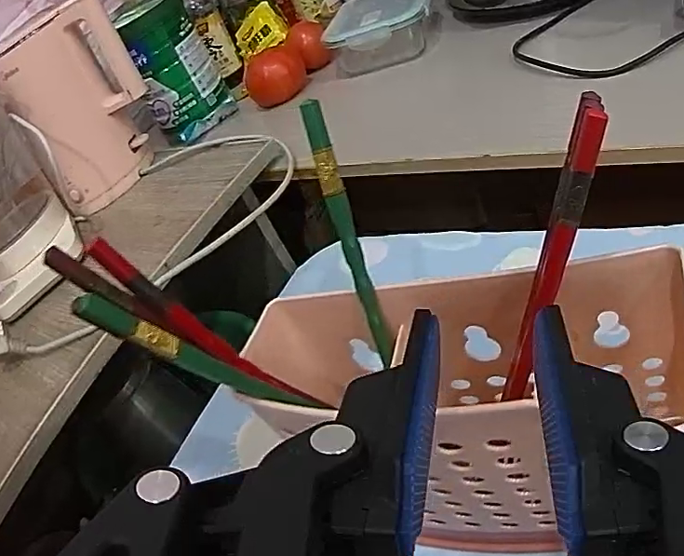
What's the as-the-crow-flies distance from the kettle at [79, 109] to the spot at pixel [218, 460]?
Best guess: 46.5 cm.
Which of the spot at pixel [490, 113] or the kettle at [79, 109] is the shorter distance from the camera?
The spot at pixel [490, 113] is in front.
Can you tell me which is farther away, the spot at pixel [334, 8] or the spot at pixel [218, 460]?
The spot at pixel [334, 8], I'd say.
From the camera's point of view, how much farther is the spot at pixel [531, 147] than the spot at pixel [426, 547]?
16.6 cm, approximately.
